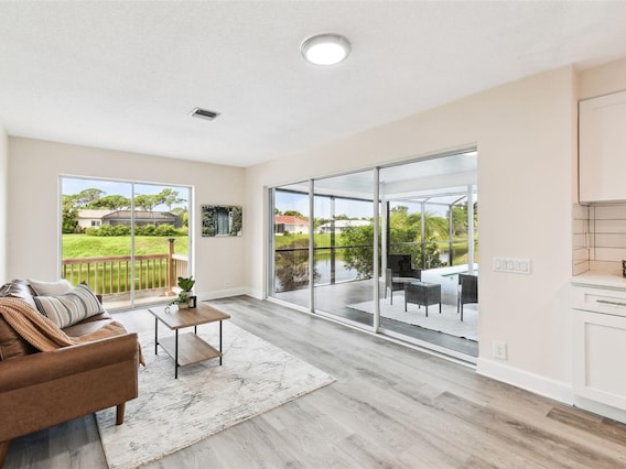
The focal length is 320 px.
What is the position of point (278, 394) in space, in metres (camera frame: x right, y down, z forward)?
(-0.28, 1.26, 2.49)

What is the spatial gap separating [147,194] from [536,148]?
5209mm

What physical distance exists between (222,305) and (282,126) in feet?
10.3

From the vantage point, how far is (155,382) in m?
2.66

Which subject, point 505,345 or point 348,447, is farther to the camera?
point 505,345

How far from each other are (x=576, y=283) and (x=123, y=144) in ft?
17.4

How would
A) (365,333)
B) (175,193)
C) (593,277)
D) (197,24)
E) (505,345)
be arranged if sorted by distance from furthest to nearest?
(175,193)
(365,333)
(505,345)
(593,277)
(197,24)

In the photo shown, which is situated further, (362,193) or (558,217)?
(362,193)

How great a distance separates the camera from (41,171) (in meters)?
4.19

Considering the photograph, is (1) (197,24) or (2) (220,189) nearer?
(1) (197,24)

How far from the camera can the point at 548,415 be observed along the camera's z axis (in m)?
2.24

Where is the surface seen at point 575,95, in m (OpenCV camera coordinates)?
(2.00, -1.06, 2.47)

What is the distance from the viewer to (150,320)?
4.40 m

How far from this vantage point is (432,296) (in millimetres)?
3912

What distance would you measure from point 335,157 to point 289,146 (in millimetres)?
772

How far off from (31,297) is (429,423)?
10.3 ft

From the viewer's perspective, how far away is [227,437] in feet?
6.55

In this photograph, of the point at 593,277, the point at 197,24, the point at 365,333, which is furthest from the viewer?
the point at 365,333

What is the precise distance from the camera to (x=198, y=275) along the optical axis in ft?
18.4

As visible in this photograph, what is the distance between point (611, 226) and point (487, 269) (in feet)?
3.06

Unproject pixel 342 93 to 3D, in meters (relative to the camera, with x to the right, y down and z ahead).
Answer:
(0.26, -1.27, 2.85)

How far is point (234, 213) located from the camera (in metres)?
6.07

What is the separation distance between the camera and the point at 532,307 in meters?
2.59
